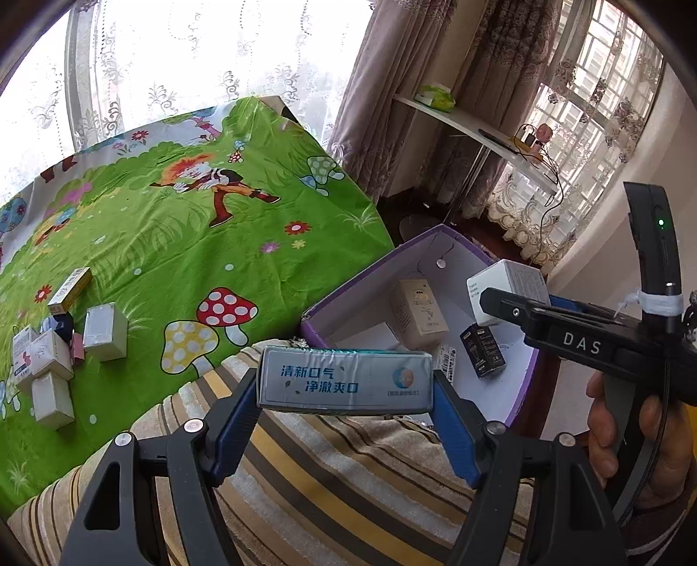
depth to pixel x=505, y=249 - 1.512 meters
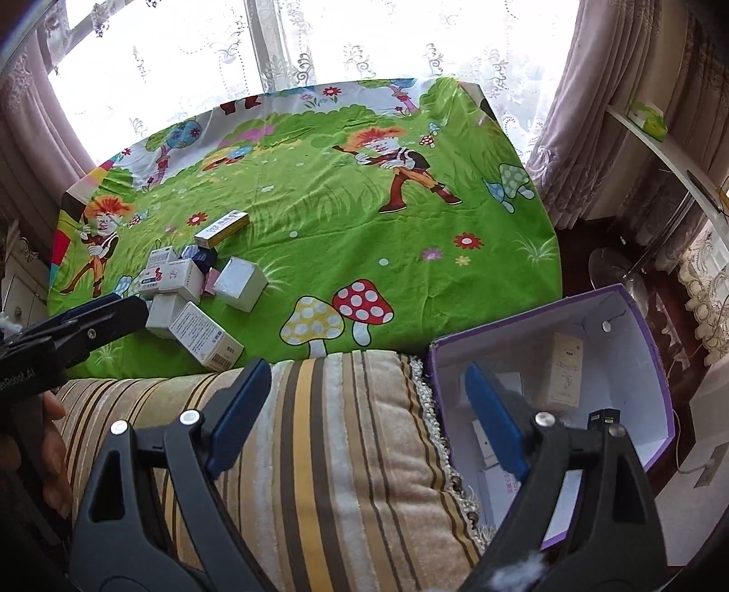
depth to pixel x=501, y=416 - 0.076 meters
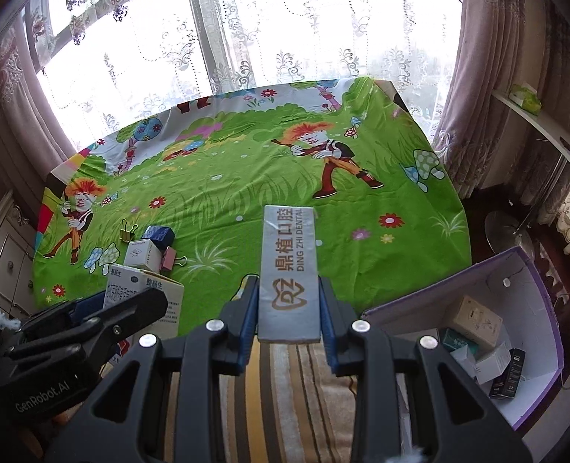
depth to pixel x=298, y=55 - 0.555 meters
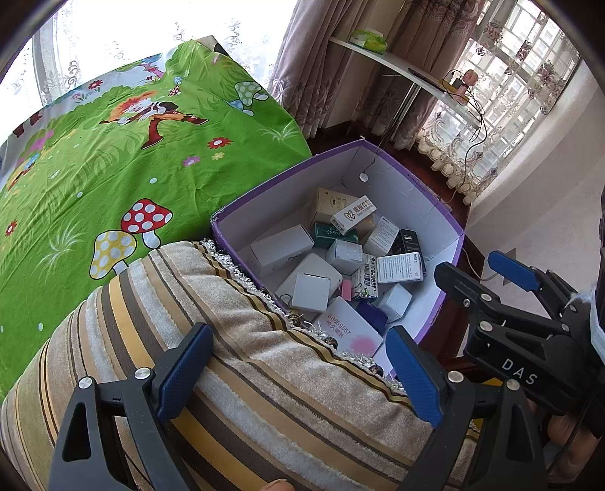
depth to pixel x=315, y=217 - 0.352 meters
